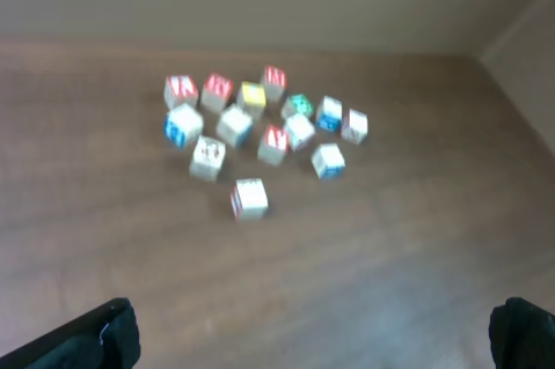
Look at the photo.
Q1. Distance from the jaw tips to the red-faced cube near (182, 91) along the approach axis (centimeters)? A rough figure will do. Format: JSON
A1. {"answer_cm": 38}

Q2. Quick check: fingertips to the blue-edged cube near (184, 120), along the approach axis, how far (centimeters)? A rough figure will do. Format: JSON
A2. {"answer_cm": 34}

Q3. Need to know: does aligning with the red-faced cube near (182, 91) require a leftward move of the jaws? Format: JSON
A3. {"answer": true}

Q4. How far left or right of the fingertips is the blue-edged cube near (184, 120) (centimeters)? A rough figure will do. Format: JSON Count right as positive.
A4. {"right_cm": -15}

